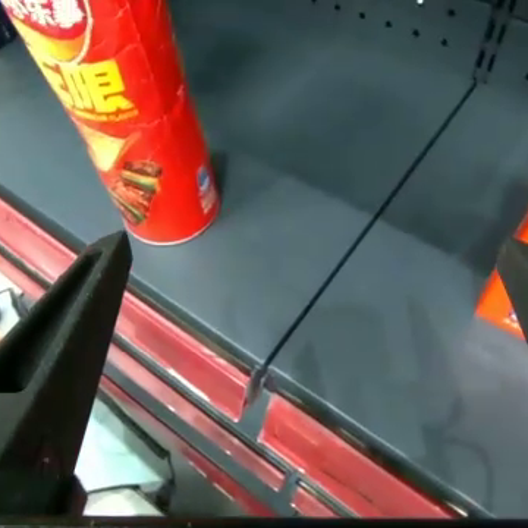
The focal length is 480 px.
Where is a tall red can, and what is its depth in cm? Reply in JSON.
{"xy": [99, 41], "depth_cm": 19.6}
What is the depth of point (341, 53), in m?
0.42
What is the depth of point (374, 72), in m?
0.41
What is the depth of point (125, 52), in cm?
20.4
